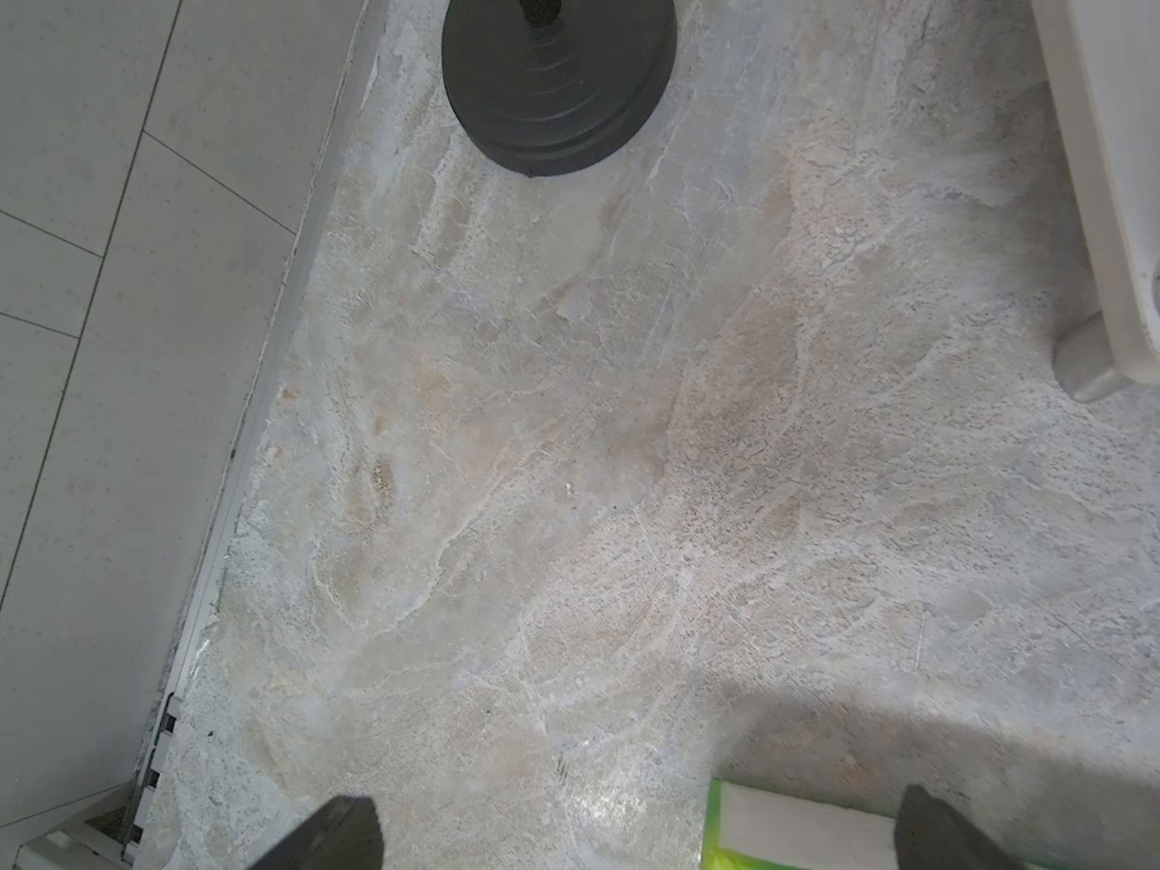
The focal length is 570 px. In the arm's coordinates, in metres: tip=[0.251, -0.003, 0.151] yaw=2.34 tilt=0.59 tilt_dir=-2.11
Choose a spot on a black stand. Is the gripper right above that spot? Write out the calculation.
Black stand: pixel (558, 51)
Spot straight below the gripper: (703, 657)
Error right in the picture ~ -0.058 m
Error up in the picture ~ 0.247 m
Picture right, in the arm's axes = (cos(yaw), sin(yaw)) = (cos(2.34), sin(2.34)) = (-0.696, 0.718)
Picture up, in the arm's axes = (-sin(yaw), cos(yaw)) = (-0.718, -0.696)
Move = error right * picture right + error up * picture up = -0.058 * (-0.696, 0.718) + 0.247 * (-0.718, -0.696) = (-0.137, -0.214) m
New position = tip + move = (0.251, -0.003) + (-0.137, -0.214) = (0.114, -0.217) m
Length of the move = sqrt((-0.137)**2 + (-0.214)**2) = 0.254 m
Lined up (within 0.02 m)? 0.254 >= 0.02, so no
